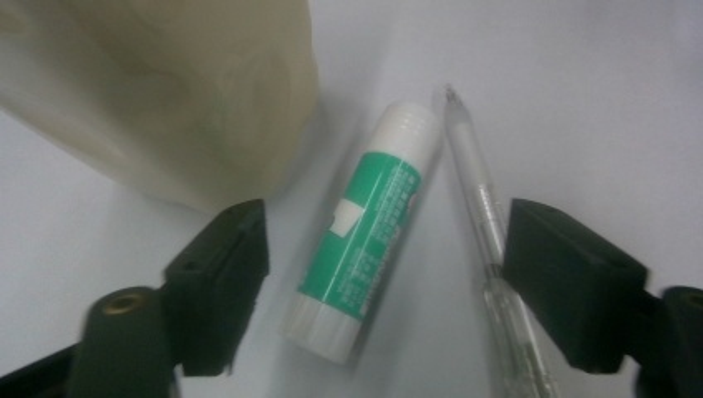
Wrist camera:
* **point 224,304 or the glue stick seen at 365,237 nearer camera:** point 224,304
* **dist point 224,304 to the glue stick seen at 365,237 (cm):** 6
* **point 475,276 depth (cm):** 14
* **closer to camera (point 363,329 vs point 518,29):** point 363,329
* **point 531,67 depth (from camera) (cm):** 18
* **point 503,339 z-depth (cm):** 13
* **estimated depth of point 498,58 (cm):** 18
